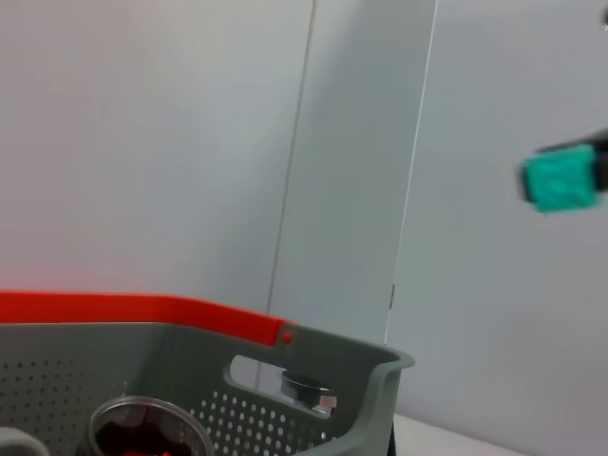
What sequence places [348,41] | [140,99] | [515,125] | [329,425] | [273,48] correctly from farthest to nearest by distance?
[515,125]
[348,41]
[273,48]
[140,99]
[329,425]

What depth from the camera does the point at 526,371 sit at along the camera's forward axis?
88.9 centimetres

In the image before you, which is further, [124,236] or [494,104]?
[494,104]

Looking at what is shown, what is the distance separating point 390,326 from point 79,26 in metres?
0.733

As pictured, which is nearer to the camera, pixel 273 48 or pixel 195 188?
pixel 195 188

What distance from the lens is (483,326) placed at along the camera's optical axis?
931 mm

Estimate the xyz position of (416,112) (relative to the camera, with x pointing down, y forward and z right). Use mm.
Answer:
(-207, 1007, 205)

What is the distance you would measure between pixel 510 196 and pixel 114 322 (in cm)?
67.3

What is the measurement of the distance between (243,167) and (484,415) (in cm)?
58.1

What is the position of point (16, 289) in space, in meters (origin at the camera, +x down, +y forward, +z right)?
(0.042, 0.429, -0.207)

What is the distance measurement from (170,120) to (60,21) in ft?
0.416

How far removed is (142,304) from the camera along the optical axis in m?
0.501

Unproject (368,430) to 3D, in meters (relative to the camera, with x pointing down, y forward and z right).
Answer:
(0.110, 0.322, 0.039)

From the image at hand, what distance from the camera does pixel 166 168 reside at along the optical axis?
53.6cm

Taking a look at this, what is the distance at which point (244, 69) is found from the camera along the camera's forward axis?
608 millimetres

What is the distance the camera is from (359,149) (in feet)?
2.758

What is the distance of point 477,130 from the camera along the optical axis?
963 mm

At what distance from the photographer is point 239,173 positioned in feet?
2.035

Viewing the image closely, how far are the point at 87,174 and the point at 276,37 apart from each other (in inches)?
11.21

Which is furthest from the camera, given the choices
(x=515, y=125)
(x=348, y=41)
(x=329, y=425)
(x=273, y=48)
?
(x=515, y=125)

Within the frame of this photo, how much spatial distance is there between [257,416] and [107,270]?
176mm

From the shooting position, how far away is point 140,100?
502 millimetres

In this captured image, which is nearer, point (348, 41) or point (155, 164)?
point (155, 164)
